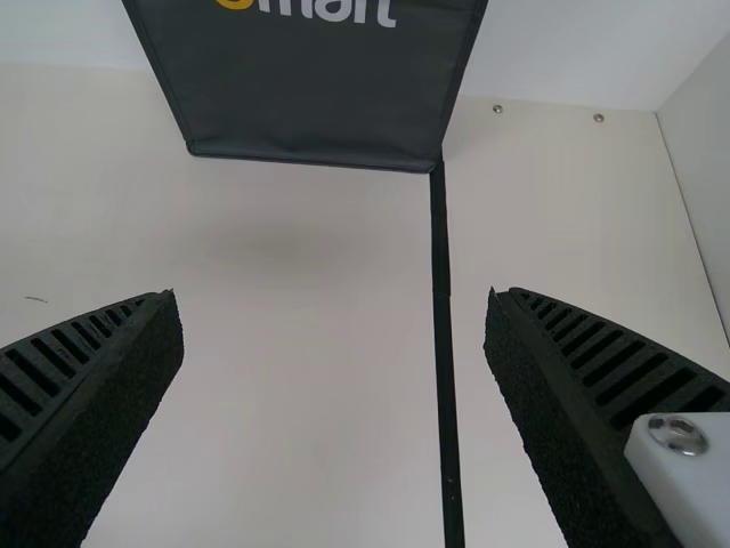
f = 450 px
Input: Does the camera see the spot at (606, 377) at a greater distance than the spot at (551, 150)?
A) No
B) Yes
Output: A
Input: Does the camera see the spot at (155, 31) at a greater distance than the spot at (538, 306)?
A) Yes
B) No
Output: A
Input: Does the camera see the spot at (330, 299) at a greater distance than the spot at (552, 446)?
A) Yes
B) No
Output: A
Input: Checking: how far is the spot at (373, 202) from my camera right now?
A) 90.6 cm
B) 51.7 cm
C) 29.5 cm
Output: B
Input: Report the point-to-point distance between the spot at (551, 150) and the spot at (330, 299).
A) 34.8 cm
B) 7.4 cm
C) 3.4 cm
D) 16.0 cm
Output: A
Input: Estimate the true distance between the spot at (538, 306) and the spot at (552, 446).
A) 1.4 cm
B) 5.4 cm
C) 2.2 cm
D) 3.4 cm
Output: D
